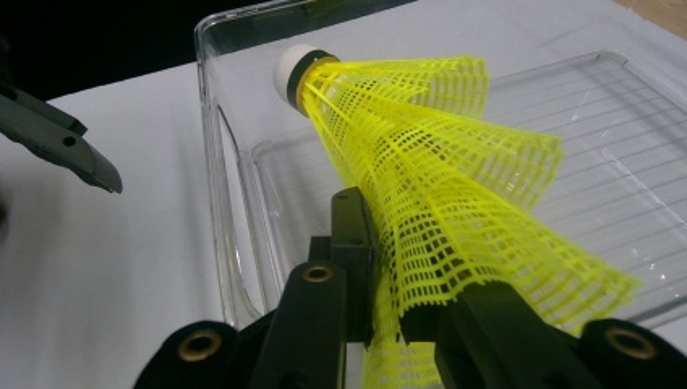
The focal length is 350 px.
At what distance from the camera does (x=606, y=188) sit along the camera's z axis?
176mm

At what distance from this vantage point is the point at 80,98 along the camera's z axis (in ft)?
0.804

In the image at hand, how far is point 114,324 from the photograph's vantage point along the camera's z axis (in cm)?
15.4

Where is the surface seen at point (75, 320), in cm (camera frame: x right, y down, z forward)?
(-12.0, 5.6, 15.6)

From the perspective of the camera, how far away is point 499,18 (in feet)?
0.903

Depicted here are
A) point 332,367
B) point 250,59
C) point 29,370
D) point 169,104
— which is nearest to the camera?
point 332,367

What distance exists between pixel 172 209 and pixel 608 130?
0.810 feet

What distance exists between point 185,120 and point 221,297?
12.5 centimetres

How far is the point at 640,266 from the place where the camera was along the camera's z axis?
0.499 ft

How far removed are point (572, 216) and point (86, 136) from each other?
0.929 ft

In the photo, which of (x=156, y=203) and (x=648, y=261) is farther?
(x=156, y=203)

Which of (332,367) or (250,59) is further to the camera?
(250,59)

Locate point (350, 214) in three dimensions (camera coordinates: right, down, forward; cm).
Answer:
(0.2, 0.5, 9.0)

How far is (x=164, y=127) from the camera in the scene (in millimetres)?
225

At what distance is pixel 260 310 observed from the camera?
15.4 centimetres

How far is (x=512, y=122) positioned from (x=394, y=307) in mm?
173

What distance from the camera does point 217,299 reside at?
158 mm
